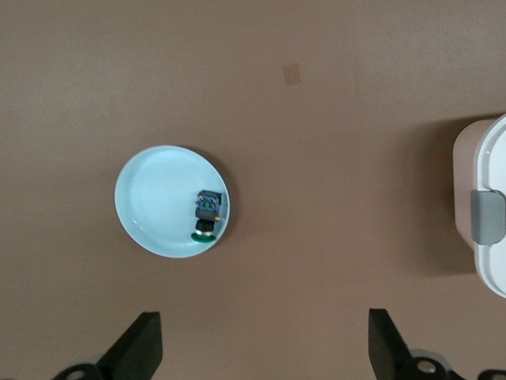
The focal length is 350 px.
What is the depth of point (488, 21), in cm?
49.5
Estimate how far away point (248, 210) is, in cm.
57.5
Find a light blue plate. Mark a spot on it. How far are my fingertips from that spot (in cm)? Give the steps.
Where the fingertips would meet: at (267, 316), depth ≈ 16.4 cm
Light blue plate: at (158, 186), depth ≈ 56.9 cm
Forward = object depth - fingertip depth = 56.9 - 16.4 = 40.5 cm
Right of the fingertips ≈ -20.3 cm
Down from the fingertips ≈ -5.8 cm
Total distance = sqrt(forward^2 + right^2 + down^2) = sqrt(40.5^2 + (-20.3)^2 + (-5.8)^2) = 45.7 cm
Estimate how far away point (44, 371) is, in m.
0.664
